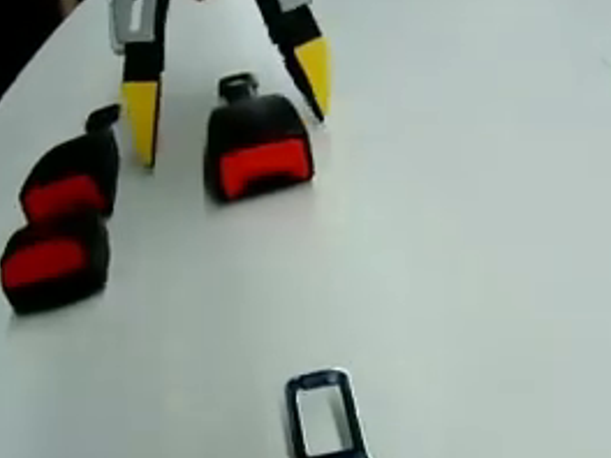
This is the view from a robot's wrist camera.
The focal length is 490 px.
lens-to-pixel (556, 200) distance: 23.2 cm
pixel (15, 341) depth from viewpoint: 20.9 cm
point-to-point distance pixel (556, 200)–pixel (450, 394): 13.1 cm
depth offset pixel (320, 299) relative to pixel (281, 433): 4.3 cm
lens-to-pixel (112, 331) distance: 20.4 cm
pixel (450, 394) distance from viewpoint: 16.0 cm
